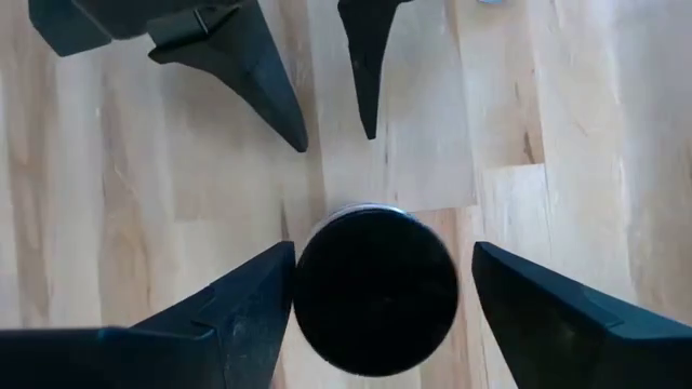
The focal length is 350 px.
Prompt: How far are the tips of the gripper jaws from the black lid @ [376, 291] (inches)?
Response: Distance is 0.5 in.

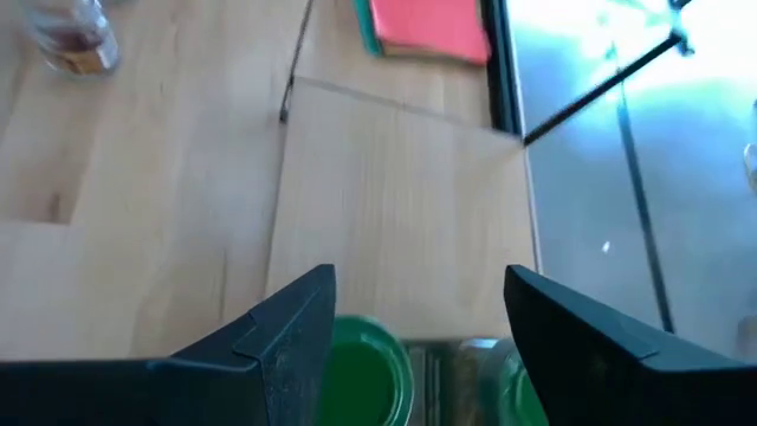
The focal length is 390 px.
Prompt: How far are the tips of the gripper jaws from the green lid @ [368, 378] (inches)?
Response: Distance is 1.5 in.

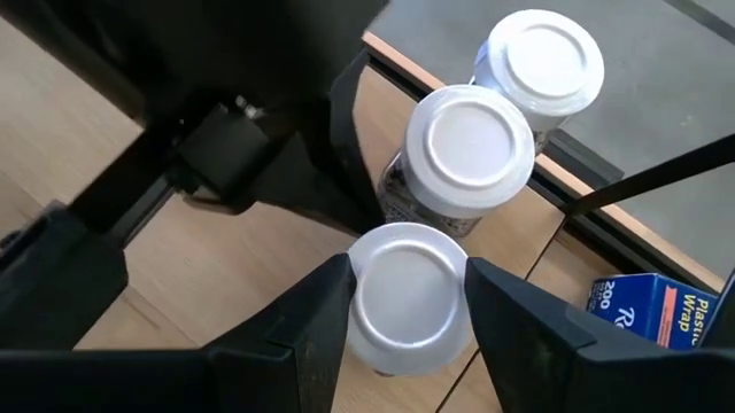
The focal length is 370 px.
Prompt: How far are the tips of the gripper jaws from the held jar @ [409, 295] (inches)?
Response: Distance is 0.3 in.

